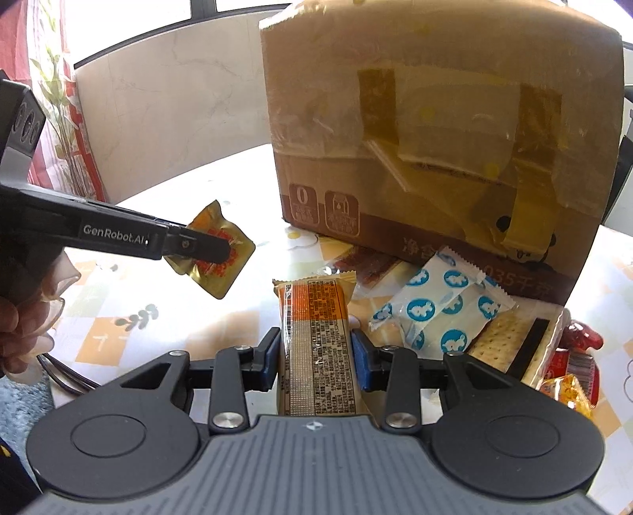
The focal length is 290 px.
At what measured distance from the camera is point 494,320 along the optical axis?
150mm

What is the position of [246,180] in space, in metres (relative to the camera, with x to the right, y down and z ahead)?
(-0.112, -0.134, 0.459)

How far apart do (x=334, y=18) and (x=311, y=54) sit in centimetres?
3.7

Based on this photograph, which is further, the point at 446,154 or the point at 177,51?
the point at 177,51

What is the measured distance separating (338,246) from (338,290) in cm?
13.2

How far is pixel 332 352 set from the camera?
113 millimetres

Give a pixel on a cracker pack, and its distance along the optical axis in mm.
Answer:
[510, 345], 132 mm

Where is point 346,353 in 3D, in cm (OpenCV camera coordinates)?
(1.2, 3.5, 11.2)

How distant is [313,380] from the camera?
0.10m

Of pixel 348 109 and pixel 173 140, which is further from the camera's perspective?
pixel 173 140

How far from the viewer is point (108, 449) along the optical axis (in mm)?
39

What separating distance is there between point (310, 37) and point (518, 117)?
15.9 cm

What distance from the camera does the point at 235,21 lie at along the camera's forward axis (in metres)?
0.83

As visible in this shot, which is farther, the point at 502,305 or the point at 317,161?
the point at 317,161

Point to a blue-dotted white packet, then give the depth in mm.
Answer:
[435,313], 154 mm

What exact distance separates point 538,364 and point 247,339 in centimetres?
17.8

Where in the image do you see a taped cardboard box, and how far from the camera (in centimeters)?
[435, 139], 17.2 centimeters

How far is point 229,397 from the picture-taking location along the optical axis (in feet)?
0.22

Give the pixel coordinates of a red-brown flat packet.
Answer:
(368, 266)

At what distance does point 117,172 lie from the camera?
104.5 cm

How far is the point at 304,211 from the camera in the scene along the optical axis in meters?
0.29
